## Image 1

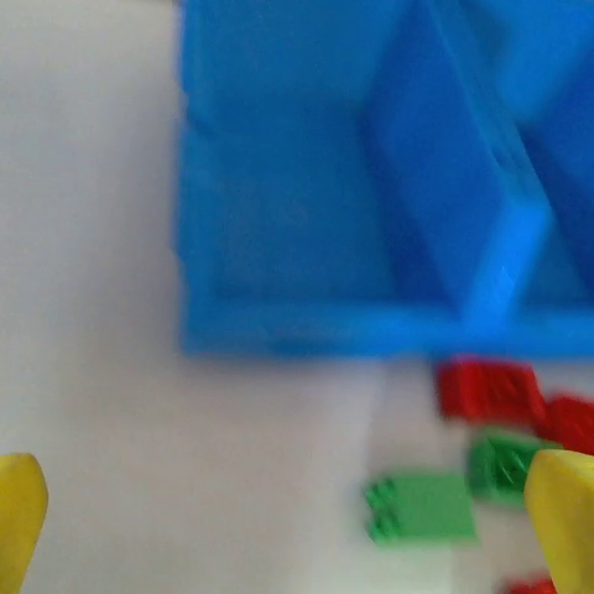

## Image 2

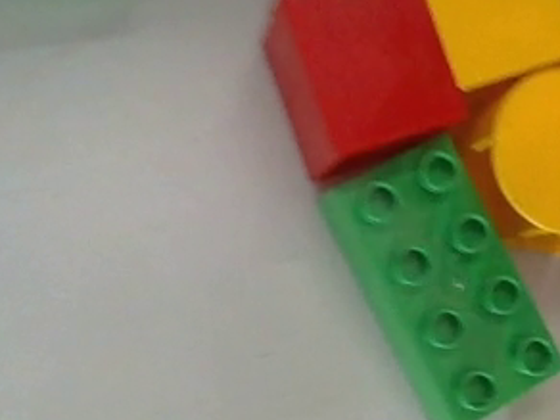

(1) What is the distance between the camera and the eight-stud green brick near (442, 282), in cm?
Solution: Approximately 17.3 cm.
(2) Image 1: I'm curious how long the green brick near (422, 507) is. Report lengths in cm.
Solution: Roughly 4.8 cm at its longest.
